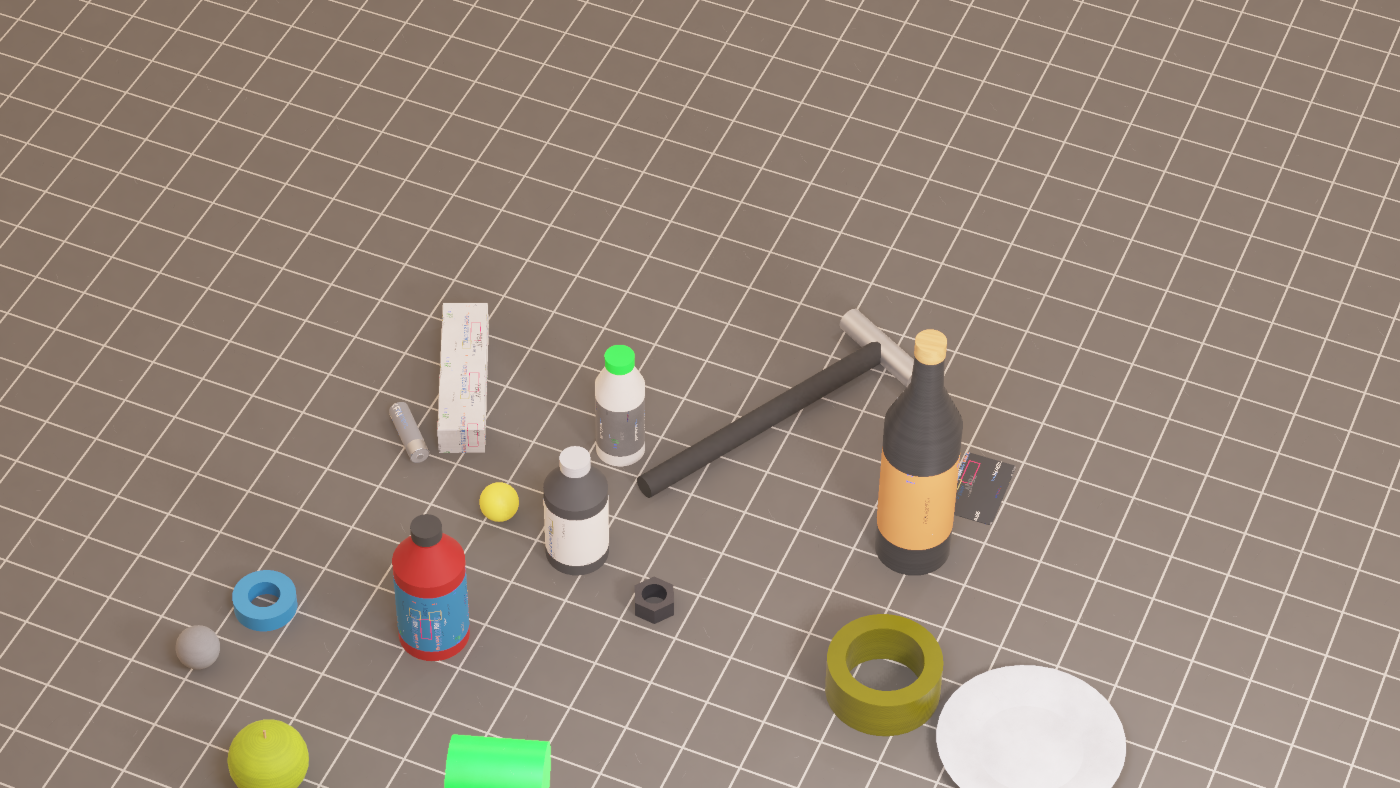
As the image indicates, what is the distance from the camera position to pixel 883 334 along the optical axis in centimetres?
349.1

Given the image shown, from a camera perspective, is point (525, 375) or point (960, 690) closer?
point (960, 690)

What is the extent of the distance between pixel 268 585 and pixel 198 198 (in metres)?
0.576

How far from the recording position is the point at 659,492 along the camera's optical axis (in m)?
3.371

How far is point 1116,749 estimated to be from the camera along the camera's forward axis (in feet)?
10.298

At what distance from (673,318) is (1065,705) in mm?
645

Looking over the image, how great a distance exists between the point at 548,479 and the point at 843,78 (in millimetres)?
781

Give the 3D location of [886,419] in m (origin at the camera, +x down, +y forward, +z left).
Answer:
(0.025, 3.186, -0.180)

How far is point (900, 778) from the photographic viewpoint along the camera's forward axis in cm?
313.3

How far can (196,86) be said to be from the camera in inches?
148.74

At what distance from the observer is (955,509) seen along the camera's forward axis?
335.9cm

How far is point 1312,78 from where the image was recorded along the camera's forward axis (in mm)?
3808

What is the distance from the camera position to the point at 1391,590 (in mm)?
3295

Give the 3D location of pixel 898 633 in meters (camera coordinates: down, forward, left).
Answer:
(0.232, 3.195, -0.192)

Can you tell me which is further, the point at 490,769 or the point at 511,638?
the point at 511,638

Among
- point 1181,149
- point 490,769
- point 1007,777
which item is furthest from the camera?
point 1181,149

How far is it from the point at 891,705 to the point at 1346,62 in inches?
44.35
